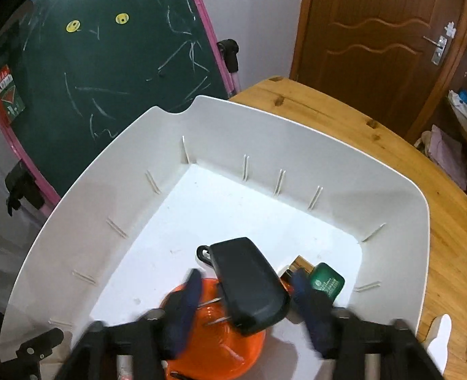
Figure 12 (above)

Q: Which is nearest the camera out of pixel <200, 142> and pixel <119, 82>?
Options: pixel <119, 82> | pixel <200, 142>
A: pixel <200, 142>
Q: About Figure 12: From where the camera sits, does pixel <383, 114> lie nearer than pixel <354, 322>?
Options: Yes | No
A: No
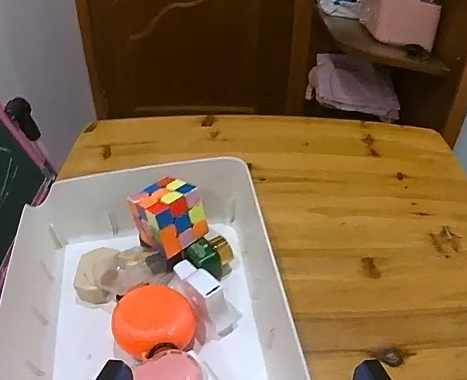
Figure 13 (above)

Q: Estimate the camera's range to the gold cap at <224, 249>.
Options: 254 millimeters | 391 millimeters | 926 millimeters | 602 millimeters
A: 391 millimeters
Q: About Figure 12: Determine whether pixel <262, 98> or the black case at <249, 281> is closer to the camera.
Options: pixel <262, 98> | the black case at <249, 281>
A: the black case at <249, 281>
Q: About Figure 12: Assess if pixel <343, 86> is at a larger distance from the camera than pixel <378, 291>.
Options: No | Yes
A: Yes
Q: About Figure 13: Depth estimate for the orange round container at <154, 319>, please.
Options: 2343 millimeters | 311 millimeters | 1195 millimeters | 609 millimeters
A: 311 millimeters
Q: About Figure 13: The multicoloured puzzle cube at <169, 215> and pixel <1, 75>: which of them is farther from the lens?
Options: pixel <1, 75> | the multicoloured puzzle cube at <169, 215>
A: pixel <1, 75>
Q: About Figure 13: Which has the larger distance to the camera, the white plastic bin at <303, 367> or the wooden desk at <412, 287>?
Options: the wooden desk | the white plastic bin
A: the wooden desk
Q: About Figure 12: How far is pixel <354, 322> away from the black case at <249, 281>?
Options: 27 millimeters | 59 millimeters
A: 59 millimeters
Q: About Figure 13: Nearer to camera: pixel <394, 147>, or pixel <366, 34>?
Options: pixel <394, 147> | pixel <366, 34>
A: pixel <394, 147>
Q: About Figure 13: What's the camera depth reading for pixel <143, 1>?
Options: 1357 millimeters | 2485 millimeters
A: 1357 millimeters
